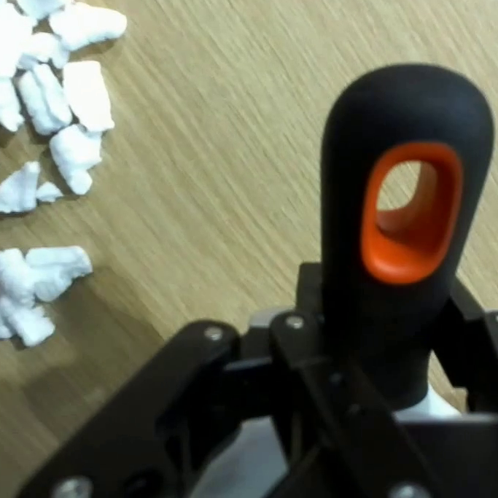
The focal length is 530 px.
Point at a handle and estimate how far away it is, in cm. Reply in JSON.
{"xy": [410, 114], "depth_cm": 9.6}
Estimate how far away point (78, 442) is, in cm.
8.7
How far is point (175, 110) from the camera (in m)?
0.264
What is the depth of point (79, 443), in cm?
8.7
